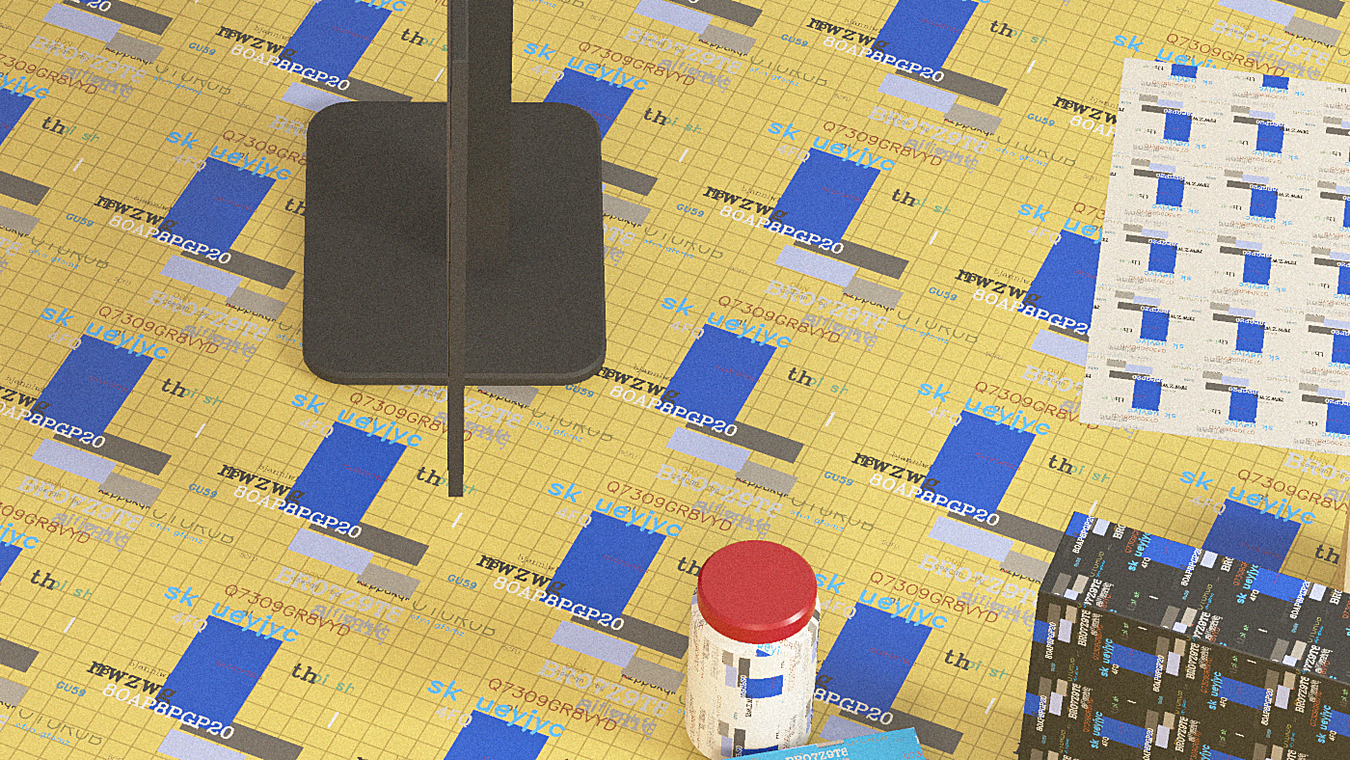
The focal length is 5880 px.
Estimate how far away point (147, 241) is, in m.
3.343
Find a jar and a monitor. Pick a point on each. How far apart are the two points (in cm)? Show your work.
Jar: at (752, 651), depth ≈ 301.9 cm
Monitor: at (403, 234), depth ≈ 334.0 cm
Offset in the image plane ≈ 29.5 cm
Depth offset = 334.0 − 301.9 = 32.1 cm
Straight-line distance = √(offset in the image plane² + depth offset²) = √(29.5² + 32.1²) = 43.6 cm
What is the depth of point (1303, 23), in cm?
349.9
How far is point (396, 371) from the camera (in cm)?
326.7
